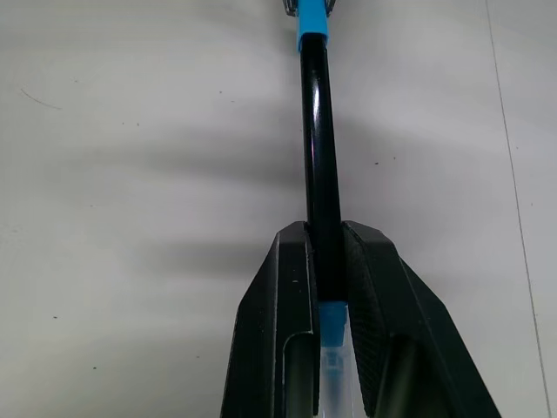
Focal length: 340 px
What is the depth value of the marker at [319, 147] (centimeters)? Digits only.
9.9
Work out how far pixel [328, 324] is from the camera's viewpoint. Measure in centimeters. Digits only.
9.0
What's the camera depth reading for pixel [153, 293] (centimeters)? Digits only.
11.3
Let me know the depth of pixel [315, 356]. Measure in centimeters. Digits only.
6.1
Between pixel [265, 286] and pixel [155, 123], how much farther out is the latter (centimeters)? Digits only.
5.8
Range to pixel [340, 364] (centimeters)? Digits only.
9.5
